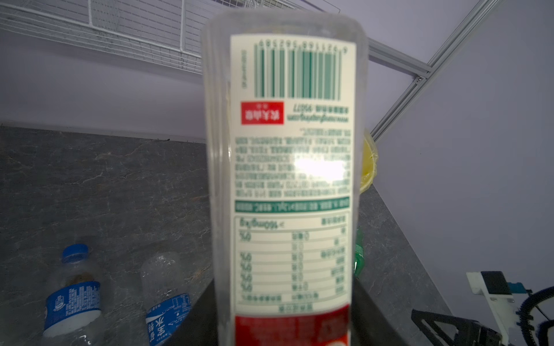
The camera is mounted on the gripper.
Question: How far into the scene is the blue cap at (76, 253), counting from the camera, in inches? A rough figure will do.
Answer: 13 in from the camera.

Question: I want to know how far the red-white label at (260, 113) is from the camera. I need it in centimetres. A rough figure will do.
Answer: Close to 6 cm.

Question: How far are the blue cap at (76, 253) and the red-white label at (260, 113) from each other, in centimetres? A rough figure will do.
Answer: I'd say 45 cm.

